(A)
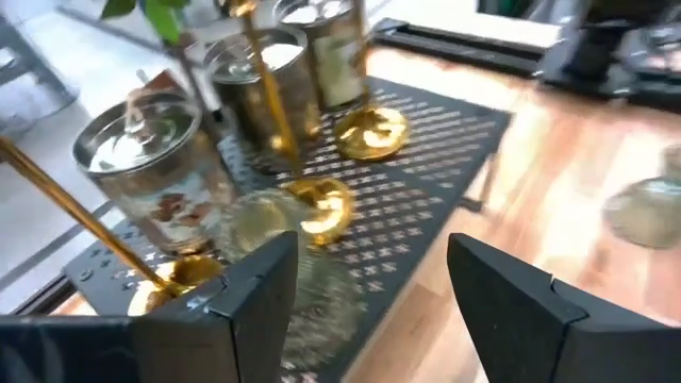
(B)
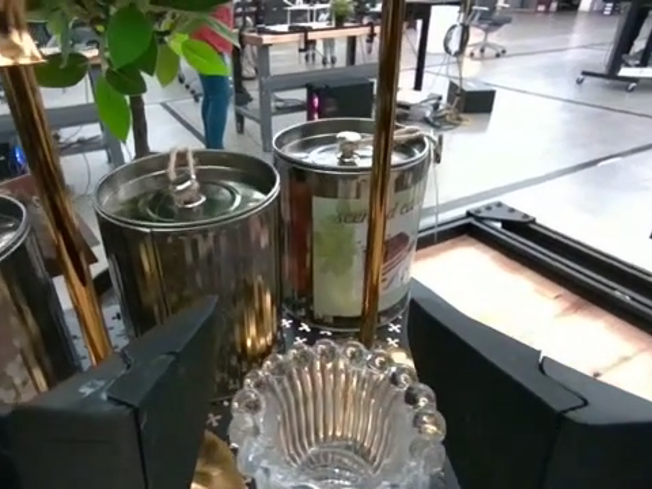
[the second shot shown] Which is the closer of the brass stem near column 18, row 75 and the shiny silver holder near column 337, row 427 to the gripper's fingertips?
shiny silver holder
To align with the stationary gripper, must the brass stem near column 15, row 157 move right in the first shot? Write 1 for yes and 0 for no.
1
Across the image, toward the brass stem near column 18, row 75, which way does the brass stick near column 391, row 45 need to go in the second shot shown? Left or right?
left
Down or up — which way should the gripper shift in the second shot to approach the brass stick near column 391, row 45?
up
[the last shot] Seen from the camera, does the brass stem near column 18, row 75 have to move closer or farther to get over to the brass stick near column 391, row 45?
farther
